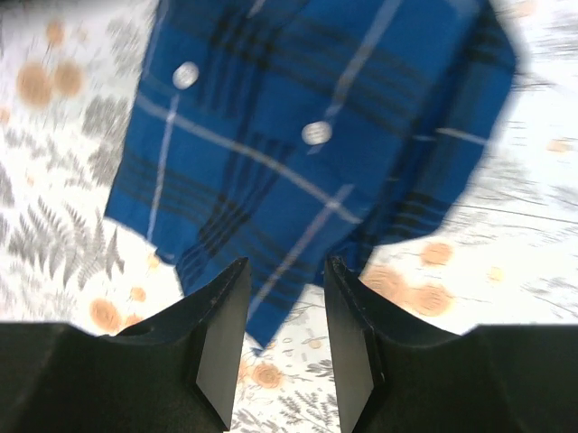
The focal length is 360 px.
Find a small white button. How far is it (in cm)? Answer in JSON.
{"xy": [316, 134], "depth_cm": 20.2}
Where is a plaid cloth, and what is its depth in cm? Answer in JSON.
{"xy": [221, 182], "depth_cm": 23.7}
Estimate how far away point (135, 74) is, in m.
0.299
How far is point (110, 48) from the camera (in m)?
0.299
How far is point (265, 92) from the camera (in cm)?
20.3
